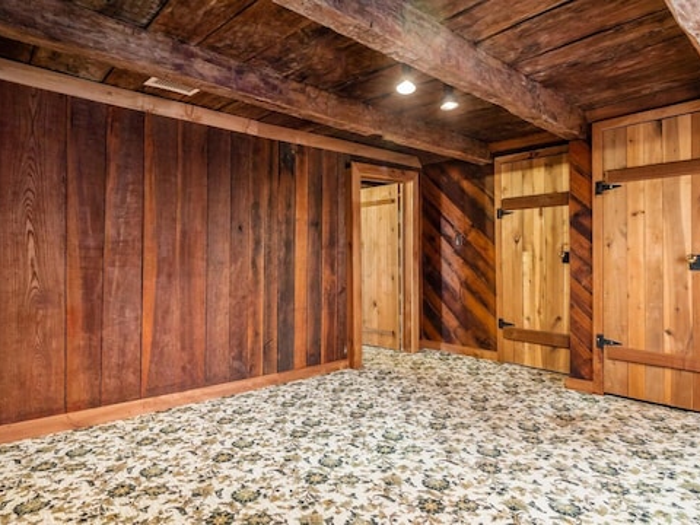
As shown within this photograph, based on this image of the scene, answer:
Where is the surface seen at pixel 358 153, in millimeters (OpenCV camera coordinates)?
(91, -1056, 4337)

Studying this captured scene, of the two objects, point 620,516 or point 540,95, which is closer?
point 620,516

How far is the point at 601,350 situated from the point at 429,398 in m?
1.39

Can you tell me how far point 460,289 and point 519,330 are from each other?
818 millimetres

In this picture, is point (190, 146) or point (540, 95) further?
point (190, 146)

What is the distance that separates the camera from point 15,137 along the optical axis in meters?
2.77

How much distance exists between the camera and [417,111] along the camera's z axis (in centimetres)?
340

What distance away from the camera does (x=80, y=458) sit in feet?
8.03

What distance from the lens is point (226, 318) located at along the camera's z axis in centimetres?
355

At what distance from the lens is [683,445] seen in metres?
2.29

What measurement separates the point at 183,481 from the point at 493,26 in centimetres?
259

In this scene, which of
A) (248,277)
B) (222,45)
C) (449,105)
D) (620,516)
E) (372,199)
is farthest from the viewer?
(372,199)

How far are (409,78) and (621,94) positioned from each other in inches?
59.9

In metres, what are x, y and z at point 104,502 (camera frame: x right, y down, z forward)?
(-1.02, 1.01, 1.99)

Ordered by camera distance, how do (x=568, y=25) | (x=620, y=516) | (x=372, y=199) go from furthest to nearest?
(x=372, y=199), (x=568, y=25), (x=620, y=516)

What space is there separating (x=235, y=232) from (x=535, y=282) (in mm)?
2746

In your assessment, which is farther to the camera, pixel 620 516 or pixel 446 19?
pixel 446 19

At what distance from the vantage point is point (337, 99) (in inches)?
121

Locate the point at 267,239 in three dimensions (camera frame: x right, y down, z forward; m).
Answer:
(-0.67, -0.19, 3.77)

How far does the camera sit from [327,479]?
210 cm

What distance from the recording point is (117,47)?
2.22 metres

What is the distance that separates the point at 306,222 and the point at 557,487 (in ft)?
9.26

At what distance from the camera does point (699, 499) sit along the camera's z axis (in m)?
1.76
